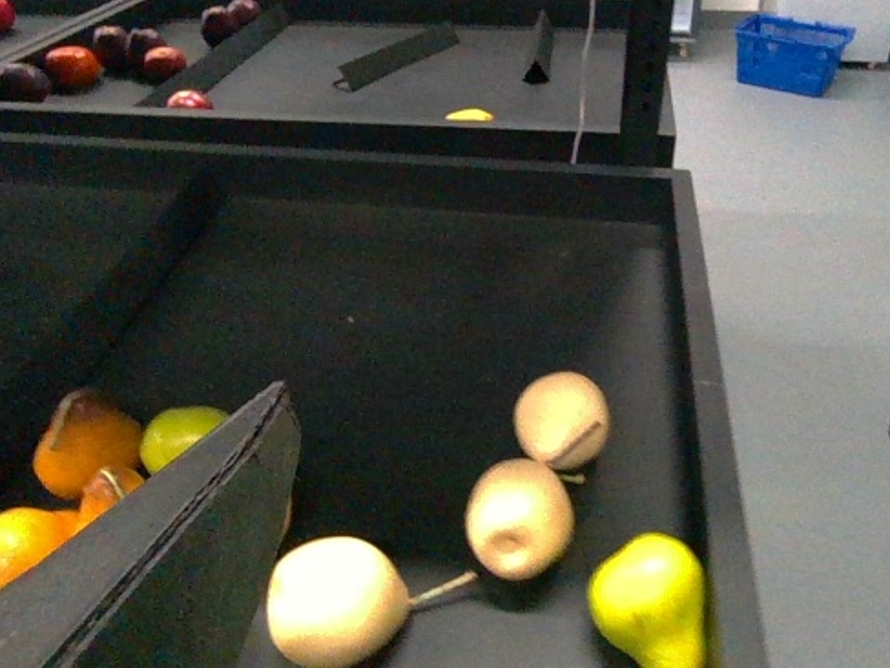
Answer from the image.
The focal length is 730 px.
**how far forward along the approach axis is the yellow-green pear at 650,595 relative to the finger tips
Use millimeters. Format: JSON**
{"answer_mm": 194}

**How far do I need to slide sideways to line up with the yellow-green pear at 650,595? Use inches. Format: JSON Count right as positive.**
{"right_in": 2.8}

